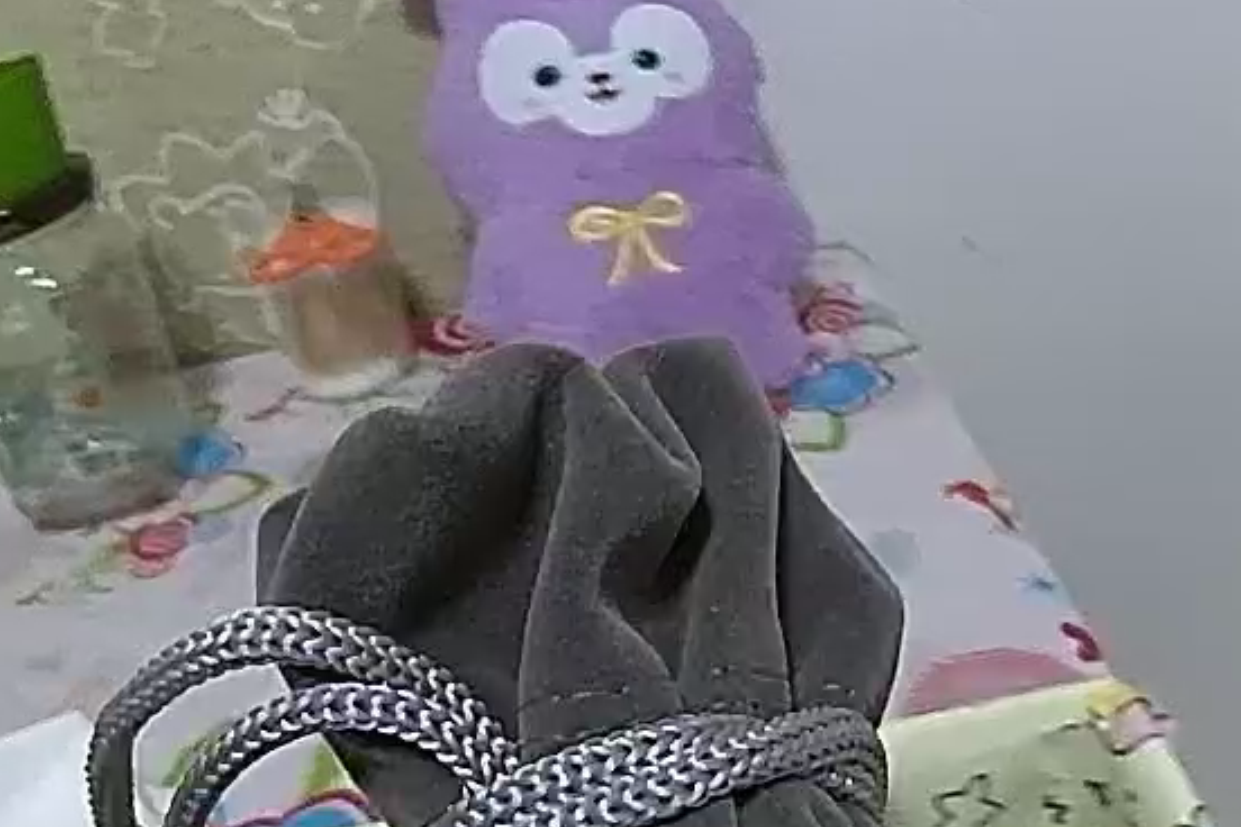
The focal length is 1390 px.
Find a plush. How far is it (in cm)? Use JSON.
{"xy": [601, 142], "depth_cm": 50.6}
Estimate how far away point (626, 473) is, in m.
0.104
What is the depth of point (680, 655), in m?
0.105
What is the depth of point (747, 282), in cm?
52.0
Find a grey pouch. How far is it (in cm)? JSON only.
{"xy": [612, 549], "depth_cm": 10.3}
